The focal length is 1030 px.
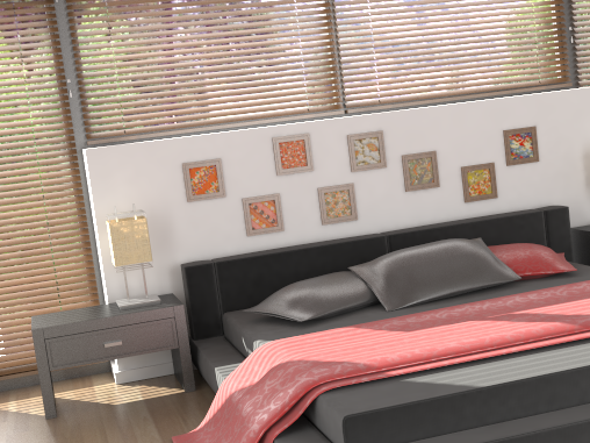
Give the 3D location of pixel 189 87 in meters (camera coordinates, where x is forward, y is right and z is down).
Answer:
(5.62, -0.57, -0.72)

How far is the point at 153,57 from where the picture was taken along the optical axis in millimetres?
5562

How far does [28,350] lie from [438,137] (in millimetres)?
2462

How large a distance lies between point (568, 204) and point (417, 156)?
97cm

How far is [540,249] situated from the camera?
16.8ft

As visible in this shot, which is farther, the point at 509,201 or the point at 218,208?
the point at 509,201

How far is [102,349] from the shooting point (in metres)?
4.83

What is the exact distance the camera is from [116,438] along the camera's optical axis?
14.2 feet

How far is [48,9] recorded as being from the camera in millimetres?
5351

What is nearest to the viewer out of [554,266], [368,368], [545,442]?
[545,442]

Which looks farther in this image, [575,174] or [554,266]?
[575,174]

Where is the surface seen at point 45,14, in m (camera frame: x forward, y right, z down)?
(5.37, -1.28, -1.06)

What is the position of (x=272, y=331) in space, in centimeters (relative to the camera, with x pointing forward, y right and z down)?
(457, -10, 49)

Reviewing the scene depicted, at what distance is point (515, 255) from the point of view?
5076mm

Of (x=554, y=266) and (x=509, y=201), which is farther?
(x=509, y=201)

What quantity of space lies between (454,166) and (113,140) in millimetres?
1849

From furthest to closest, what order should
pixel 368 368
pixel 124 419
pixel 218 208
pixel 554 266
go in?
pixel 218 208 > pixel 554 266 > pixel 124 419 > pixel 368 368

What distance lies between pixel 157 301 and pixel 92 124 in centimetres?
106

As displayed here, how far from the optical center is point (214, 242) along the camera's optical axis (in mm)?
5366

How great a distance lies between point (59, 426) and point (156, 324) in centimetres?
63

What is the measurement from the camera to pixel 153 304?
16.4ft

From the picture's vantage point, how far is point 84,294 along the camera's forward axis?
556cm

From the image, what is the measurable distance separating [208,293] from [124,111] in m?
1.09
